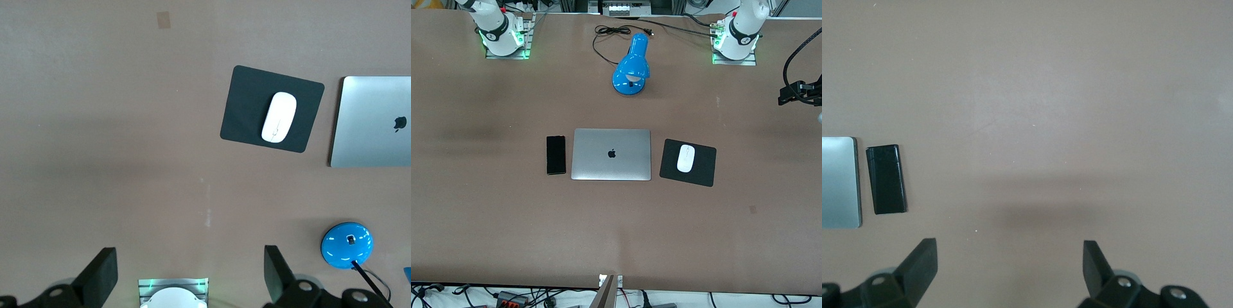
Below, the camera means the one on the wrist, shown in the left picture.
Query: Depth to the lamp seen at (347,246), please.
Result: The estimated depth of the lamp seen at (347,246) from the camera is 26.0in.
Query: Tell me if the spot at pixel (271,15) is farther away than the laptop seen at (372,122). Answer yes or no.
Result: No.
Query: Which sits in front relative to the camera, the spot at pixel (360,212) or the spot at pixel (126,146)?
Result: Of the spot at pixel (360,212) and the spot at pixel (126,146), the camera is closer to the spot at pixel (126,146).
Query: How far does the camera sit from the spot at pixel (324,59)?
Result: Along the camera's viewing axis, the spot at pixel (324,59) is 20.8in out.
